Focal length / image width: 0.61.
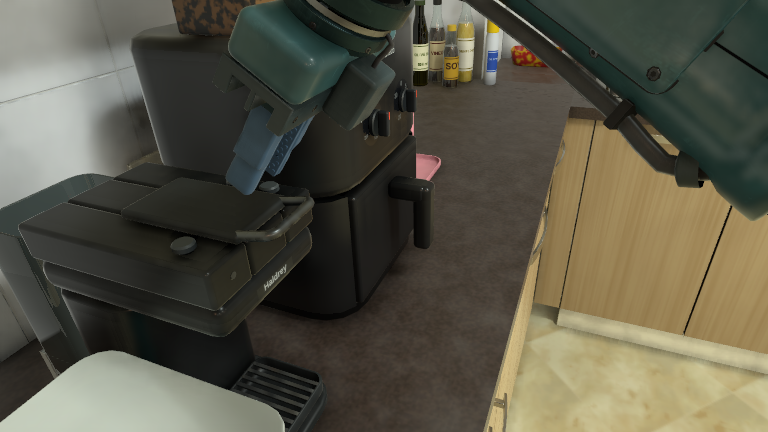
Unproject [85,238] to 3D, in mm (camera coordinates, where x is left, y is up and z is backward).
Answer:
(225, -17, -360)

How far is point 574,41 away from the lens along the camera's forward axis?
0.161m

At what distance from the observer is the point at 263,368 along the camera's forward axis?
0.535 meters

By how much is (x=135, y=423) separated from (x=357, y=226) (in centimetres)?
32.2

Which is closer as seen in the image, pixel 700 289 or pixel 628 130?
pixel 628 130

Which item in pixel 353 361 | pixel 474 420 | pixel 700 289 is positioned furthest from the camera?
pixel 700 289

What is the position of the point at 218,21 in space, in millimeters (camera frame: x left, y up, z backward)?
(174, 205, -503)

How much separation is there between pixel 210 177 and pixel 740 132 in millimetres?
411

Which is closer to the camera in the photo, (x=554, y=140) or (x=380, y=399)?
(x=380, y=399)

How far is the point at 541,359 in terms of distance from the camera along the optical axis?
5.577 ft

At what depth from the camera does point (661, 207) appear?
146.3cm

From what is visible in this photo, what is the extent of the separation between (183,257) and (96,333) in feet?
0.522

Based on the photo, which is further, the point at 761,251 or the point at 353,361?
the point at 761,251

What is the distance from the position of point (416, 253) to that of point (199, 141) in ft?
1.233

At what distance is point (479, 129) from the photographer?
4.158ft

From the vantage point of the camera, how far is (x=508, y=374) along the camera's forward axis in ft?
3.603

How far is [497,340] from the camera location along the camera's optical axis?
1.980 feet

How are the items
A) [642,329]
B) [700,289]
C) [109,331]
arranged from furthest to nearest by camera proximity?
[642,329] → [700,289] → [109,331]

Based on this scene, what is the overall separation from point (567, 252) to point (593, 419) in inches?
21.06

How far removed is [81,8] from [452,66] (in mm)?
1165

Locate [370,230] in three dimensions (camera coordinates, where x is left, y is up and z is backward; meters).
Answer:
(0.018, -0.019, -0.620)

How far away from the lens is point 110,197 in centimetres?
41.9

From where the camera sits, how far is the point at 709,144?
0.136 meters
